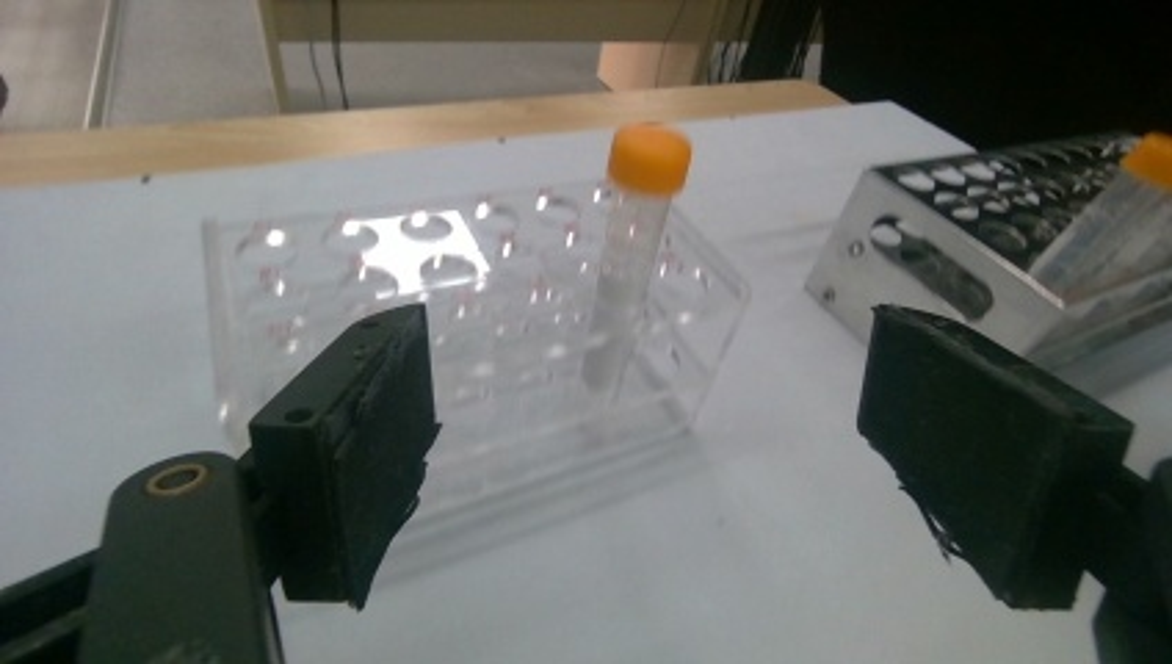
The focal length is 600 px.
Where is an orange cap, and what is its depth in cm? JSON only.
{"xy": [648, 148], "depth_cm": 15.0}
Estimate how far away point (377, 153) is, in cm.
35.7
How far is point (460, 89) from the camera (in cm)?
204.1
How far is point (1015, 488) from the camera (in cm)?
7.0
